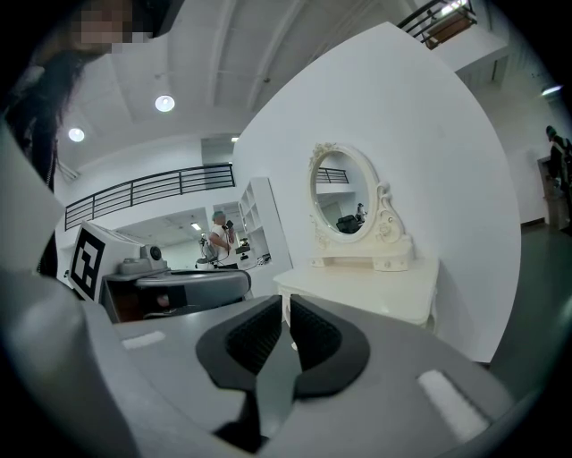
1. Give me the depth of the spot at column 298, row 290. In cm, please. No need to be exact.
72 cm
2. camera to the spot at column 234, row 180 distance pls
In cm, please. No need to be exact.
368 cm
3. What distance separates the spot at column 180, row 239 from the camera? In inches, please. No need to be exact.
171 in
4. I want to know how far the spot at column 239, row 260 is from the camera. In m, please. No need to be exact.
2.70 m
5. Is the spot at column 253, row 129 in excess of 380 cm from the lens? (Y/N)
N
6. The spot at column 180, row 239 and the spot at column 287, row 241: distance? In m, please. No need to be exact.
4.81 m
